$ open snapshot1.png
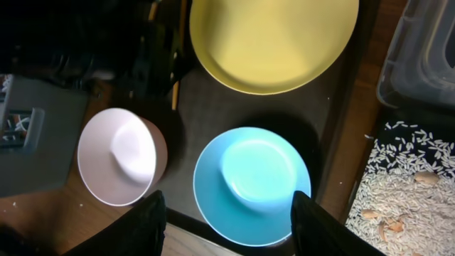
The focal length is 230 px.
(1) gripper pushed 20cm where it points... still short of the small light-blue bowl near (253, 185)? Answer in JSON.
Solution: {"answer": false}
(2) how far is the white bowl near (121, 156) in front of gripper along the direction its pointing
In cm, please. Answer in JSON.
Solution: {"answer_cm": 21.0}
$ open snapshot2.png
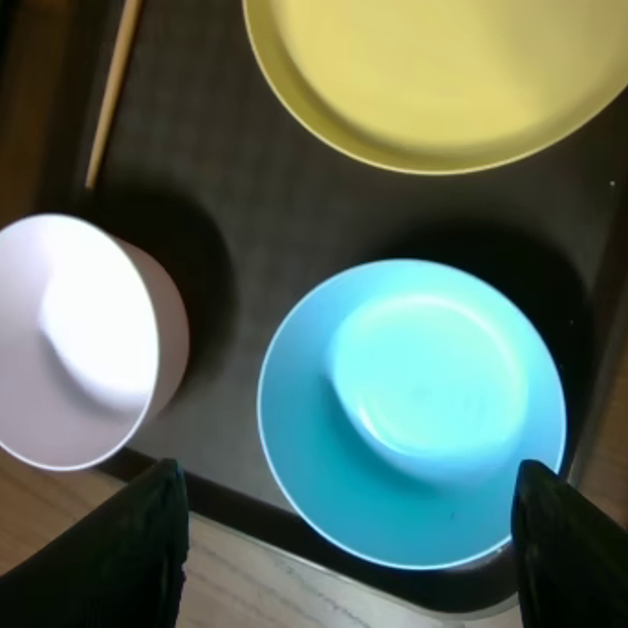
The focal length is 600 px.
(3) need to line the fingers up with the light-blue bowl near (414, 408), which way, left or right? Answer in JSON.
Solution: {"answer": "right"}
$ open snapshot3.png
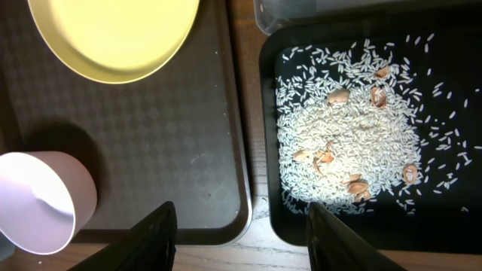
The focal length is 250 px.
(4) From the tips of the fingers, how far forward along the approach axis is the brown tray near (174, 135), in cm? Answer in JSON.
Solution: {"answer_cm": 16.6}
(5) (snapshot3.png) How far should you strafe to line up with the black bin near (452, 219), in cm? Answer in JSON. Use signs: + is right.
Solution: {"right_cm": 19.6}
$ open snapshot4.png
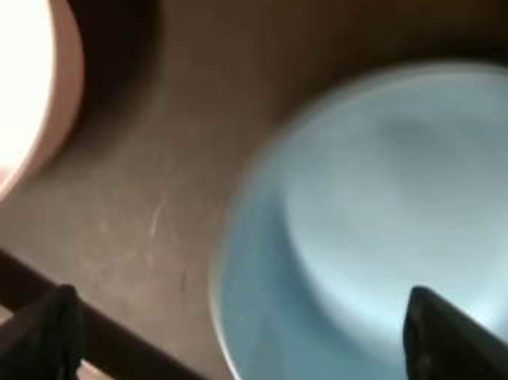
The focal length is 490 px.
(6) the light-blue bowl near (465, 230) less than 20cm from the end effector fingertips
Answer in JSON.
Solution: {"answer": true}
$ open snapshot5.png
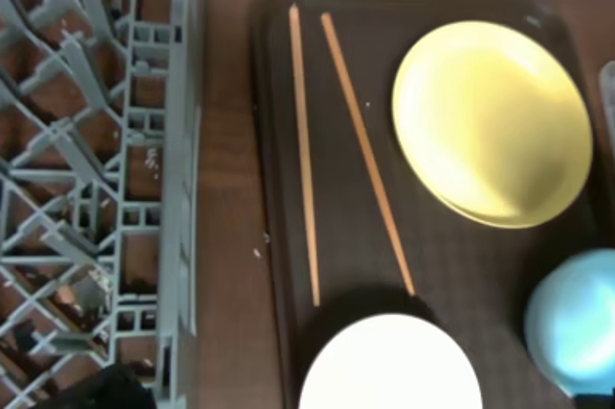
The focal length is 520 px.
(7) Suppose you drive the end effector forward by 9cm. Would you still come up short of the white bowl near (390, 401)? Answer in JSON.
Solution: {"answer": true}
